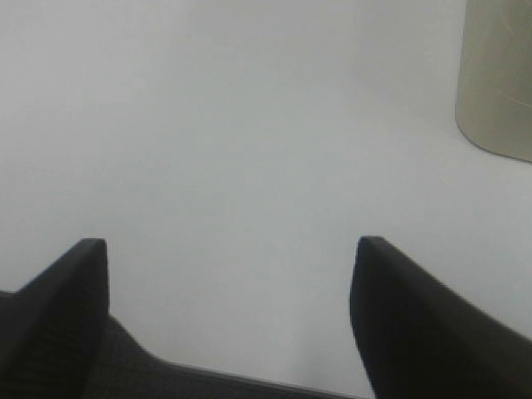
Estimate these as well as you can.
Depth-wise, along the approach, the beige rounded container seen at column 513, row 38 lies in front of the fingers by 20.1 cm.
Seen from the wrist camera, the beige rounded container seen at column 513, row 38 sits off the gripper axis vertically, at 2.1 cm up.
Relative to the end effector, the beige rounded container seen at column 513, row 38 falls on the right.
